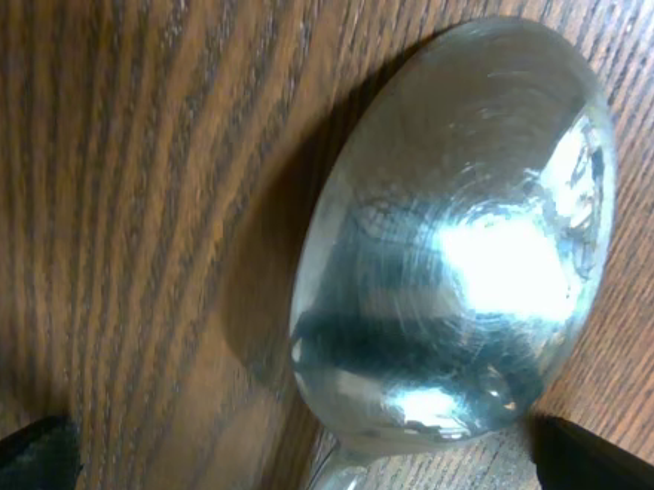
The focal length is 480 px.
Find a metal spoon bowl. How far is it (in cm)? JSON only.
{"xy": [458, 236], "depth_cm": 6.4}
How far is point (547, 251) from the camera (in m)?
0.065
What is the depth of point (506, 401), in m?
0.073
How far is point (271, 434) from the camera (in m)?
0.097
